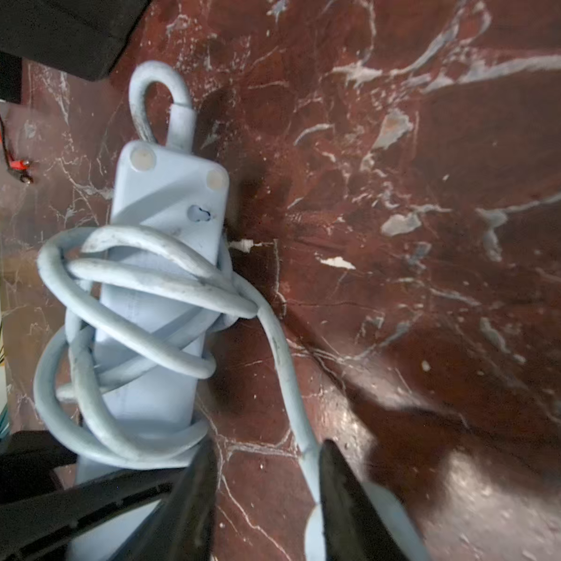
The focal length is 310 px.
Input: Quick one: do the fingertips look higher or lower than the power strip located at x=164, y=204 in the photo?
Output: lower
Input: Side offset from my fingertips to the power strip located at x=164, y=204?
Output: left: 4.0 cm
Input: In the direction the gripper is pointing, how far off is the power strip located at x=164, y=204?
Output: 5.7 cm
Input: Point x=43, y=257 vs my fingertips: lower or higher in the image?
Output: higher
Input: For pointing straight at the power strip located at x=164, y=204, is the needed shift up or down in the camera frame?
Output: up
